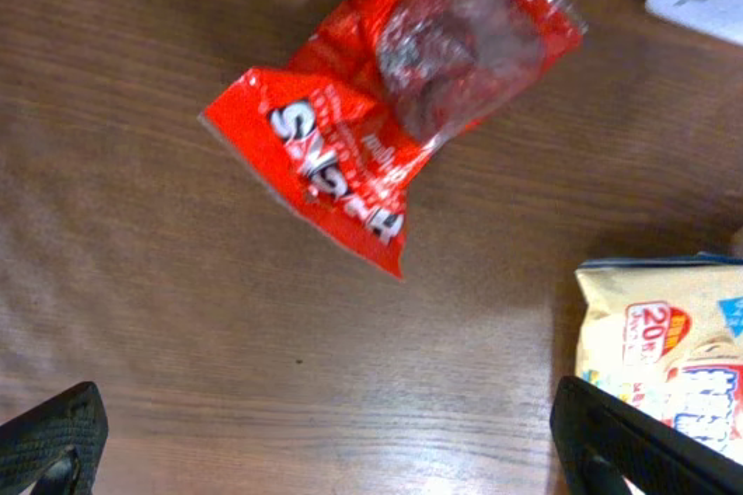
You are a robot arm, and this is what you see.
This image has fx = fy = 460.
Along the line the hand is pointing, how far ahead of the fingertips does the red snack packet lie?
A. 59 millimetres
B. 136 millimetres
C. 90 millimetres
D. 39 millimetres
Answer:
B
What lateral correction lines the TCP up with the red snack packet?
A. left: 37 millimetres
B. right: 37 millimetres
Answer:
B
